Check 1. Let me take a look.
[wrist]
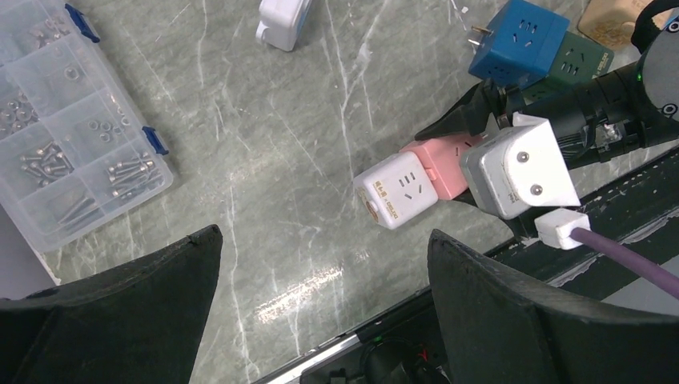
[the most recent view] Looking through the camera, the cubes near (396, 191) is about 321 millimeters away.
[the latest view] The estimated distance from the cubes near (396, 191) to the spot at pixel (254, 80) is 184 millimeters.
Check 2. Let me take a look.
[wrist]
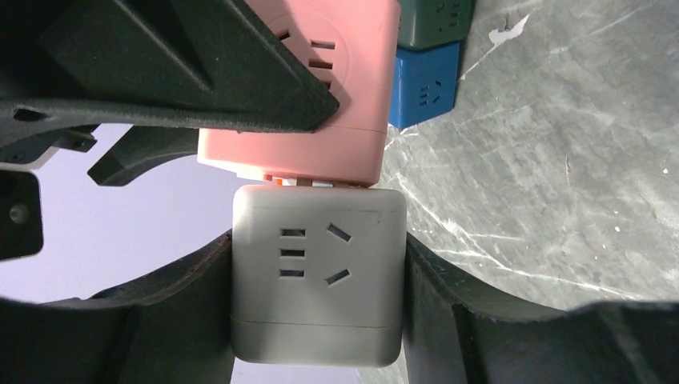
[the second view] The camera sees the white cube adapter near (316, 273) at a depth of 107 millimeters.
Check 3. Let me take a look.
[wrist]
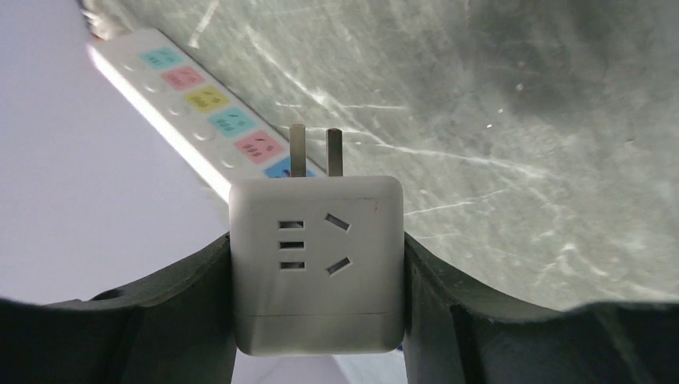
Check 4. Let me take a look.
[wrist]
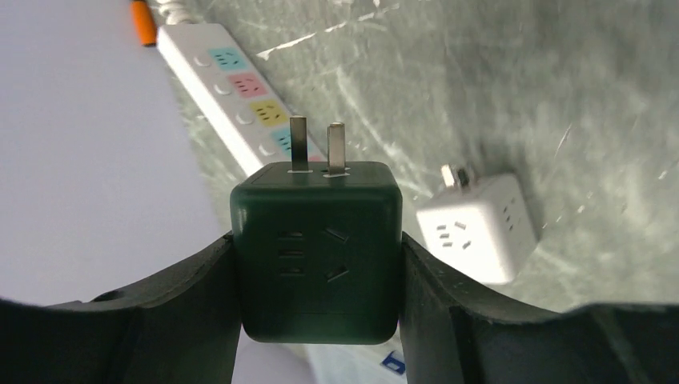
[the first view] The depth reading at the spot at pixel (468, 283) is 102 millimeters.
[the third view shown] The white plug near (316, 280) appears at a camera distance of 107 millimeters.
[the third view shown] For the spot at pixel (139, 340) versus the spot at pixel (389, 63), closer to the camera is the spot at pixel (139, 340).
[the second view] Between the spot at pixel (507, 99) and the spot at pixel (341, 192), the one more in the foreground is the spot at pixel (341, 192).
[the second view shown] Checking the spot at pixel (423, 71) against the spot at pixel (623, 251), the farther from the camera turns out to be the spot at pixel (423, 71).
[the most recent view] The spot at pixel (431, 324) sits 88 millimeters from the camera.
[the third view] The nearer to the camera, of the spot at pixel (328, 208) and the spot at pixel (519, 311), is the spot at pixel (519, 311).
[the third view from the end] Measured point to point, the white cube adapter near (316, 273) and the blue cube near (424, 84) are 215 millimeters apart.
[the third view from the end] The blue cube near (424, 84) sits 274 millimeters from the camera.
